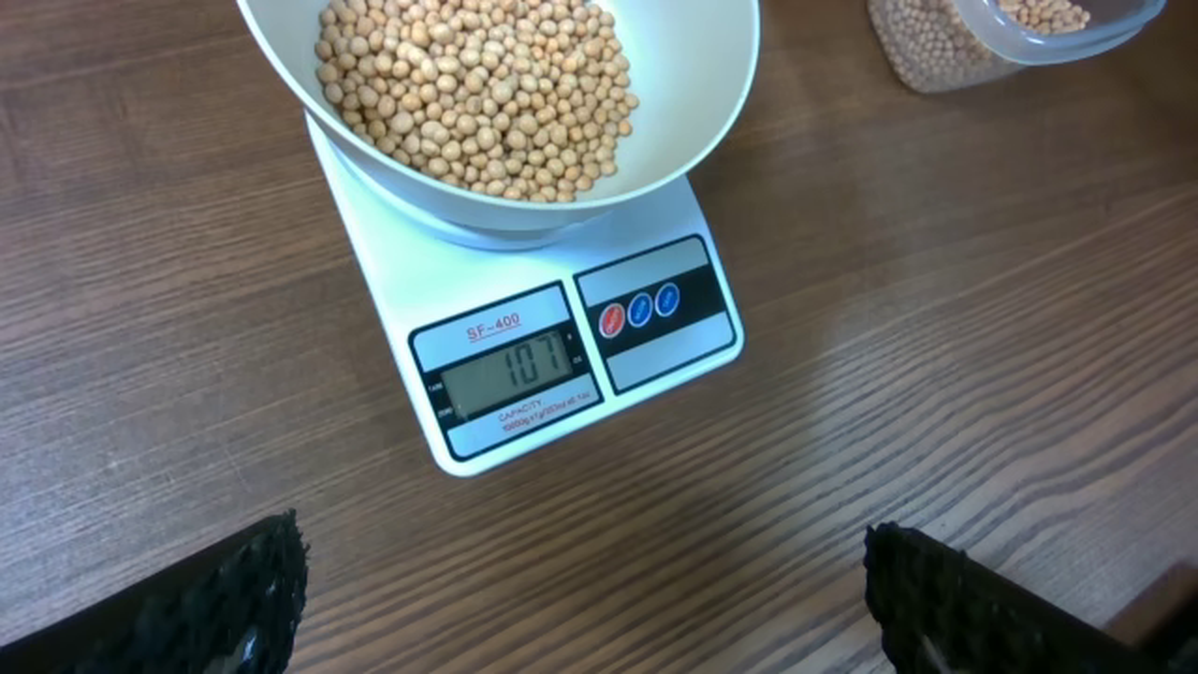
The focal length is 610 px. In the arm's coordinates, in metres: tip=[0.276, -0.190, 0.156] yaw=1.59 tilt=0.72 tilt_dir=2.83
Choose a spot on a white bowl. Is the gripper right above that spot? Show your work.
White bowl: pixel (693, 38)
Spot straight below the gripper: (484, 502)
Gap right in the image ≈ 0.064 m
Gap up in the image ≈ 0.181 m
Image right, in the arm's axes = (cos(yaw), sin(yaw)) = (cos(1.59), sin(1.59)) = (-0.019, 1.000)
Image up, in the arm's axes = (-sin(yaw), cos(yaw)) = (-1.000, -0.019)
Move = gap right · image right + gap up · image up = 0.064 · (-0.019, 1.000) + 0.181 · (-1.000, -0.019) = (-0.182, 0.061) m
Target = tip + move = (0.276, -0.190) + (-0.182, 0.061) = (0.094, -0.129) m
Distance to move = √((-0.182)² + 0.061²) = 0.192 m
Lined up (within 0.02 m)? 0.192 ≥ 0.02, so no
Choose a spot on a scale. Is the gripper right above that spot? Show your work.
Scale: pixel (551, 326)
Spot straight below the gripper: (484, 502)
Gap right in the image ≈ 0.022 m
Gap up in the image ≈ 0.073 m
Image right, in the arm's axes = (cos(yaw), sin(yaw)) = (cos(1.59), sin(1.59)) = (-0.019, 1.000)
Image up, in the arm's axes = (-sin(yaw), cos(yaw)) = (-1.000, -0.019)
Move = gap right · image right + gap up · image up = 0.022 · (-0.019, 1.000) + 0.073 · (-1.000, -0.019) = (-0.073, 0.021) m
Target = tip + move = (0.276, -0.190) + (-0.073, 0.021) = (0.203, -0.169) m
Distance to move = √((-0.073)² + 0.021²) = 0.076 m
Lined up (within 0.02 m)? 0.076 ≥ 0.02, so no
